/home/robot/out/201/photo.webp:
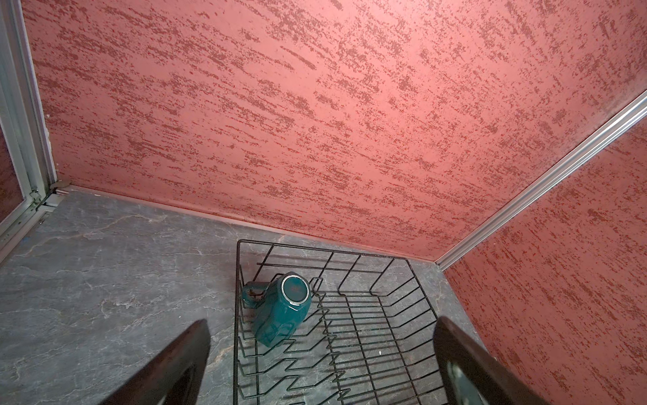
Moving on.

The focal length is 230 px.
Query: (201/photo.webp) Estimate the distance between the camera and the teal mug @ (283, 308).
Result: In camera coordinates, the teal mug @ (283, 308) has a depth of 13.5 in.
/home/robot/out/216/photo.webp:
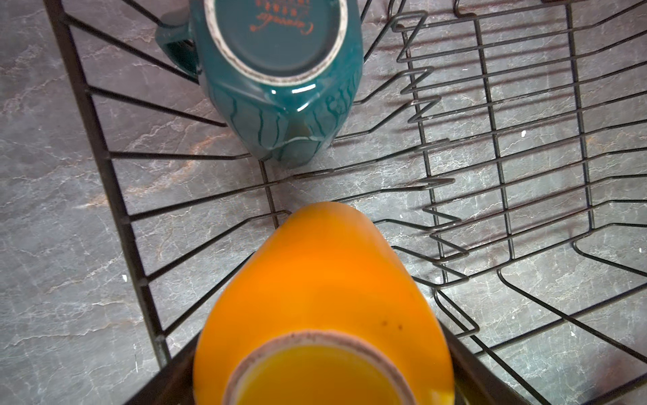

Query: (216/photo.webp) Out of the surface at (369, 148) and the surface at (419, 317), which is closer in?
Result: Measured from the camera, the closer of the surface at (369, 148) and the surface at (419, 317) is the surface at (419, 317).
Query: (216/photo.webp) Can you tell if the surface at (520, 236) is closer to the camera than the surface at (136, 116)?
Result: no
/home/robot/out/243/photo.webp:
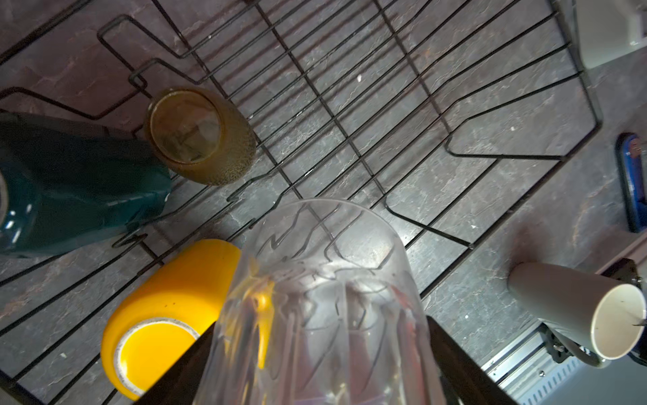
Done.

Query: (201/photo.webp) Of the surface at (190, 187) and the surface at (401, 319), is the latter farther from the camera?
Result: yes
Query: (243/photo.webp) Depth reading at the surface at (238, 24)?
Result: From where the picture was taken, the surface at (238, 24) is about 9.4 in away.
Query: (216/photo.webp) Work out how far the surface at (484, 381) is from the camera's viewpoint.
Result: The distance between the lens and the surface at (484, 381) is 2.5 in.
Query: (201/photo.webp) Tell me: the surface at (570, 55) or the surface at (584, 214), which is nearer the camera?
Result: Of the surface at (570, 55) and the surface at (584, 214), the one in front from the camera's view is the surface at (570, 55).
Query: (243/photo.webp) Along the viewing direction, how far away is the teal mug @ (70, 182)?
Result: The camera is separated from the teal mug @ (70, 182) by 4.8 in.
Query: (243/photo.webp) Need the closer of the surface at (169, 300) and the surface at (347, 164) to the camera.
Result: When the surface at (169, 300) and the surface at (347, 164) are compared by distance to the camera, the closer is the surface at (169, 300).
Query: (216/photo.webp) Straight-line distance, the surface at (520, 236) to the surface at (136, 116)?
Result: The distance separating the surface at (520, 236) and the surface at (136, 116) is roughly 16.1 in.
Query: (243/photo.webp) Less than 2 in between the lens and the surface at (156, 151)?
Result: no
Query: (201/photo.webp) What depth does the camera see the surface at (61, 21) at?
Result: As far as I can tell, the surface at (61, 21) is 12.1 in from the camera.
